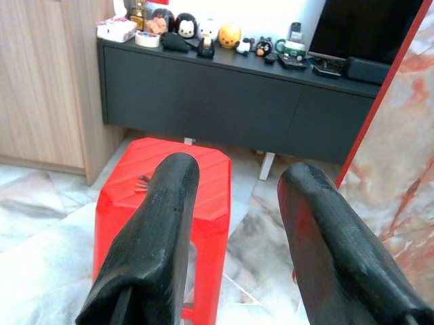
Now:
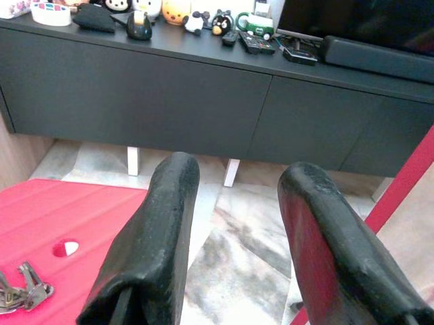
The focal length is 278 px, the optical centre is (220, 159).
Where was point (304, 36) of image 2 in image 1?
[331, 58]
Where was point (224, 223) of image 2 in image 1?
[260, 206]
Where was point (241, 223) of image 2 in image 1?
[273, 207]
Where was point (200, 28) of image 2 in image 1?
[247, 50]
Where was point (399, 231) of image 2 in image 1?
[374, 146]
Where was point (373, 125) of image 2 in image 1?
hidden
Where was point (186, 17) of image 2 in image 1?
[238, 42]
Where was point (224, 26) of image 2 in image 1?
[266, 49]
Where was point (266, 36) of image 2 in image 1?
[299, 57]
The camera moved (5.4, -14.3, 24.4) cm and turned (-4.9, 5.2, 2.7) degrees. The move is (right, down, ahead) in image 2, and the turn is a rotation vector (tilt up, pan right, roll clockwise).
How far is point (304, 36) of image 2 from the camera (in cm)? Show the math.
Same point in image 1: (331, 58)
Lens distortion: small
Corrected for the turn = (331, 58) rotated by (4.9, -5.2, -2.7) degrees = (301, 29)
Disparity in y = 29 − 36 = -7 px, too small to triangulate
Depth ≈ 100.1 cm
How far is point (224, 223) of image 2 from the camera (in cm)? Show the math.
Same point in image 1: (260, 206)
Lens distortion: small
Corrected for the turn = (260, 206) rotated by (4.9, -5.2, -2.7) degrees = (236, 180)
Disparity in y = 180 − 223 = -43 px
Pixels from centre = 180 − 159 = 21 px
Depth = (focal length × move down − pixels from centre × move ahead) ÷ disparity = (278 × (-14.3) − 21 × 24.4) ÷ (-43) = (-3975.4 − 512.4) ÷ (-43) = -4487.8 ÷ (-43) = 104.4 cm
